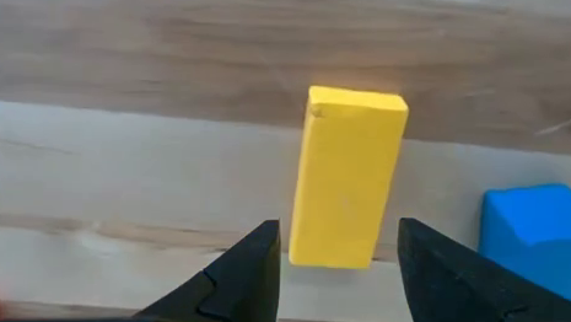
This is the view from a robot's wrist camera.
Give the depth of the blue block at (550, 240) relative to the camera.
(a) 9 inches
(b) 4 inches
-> b
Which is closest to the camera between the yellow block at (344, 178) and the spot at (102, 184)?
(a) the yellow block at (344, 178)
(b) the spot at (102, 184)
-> a
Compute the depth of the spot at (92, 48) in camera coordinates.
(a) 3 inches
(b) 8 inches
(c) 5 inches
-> c
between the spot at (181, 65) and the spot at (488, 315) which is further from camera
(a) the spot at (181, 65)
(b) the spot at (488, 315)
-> a
